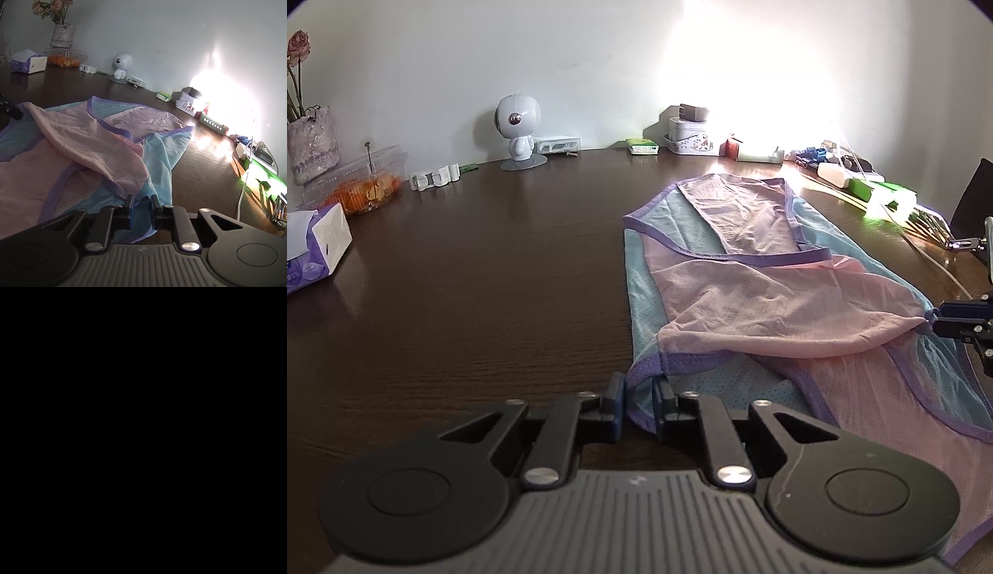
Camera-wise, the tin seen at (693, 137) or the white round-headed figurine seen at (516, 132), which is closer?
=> white round-headed figurine
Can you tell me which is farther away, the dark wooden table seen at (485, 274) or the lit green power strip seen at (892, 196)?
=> lit green power strip
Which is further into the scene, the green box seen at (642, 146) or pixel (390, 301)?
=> green box seen at (642, 146)
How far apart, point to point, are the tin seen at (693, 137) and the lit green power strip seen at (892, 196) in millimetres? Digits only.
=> 382
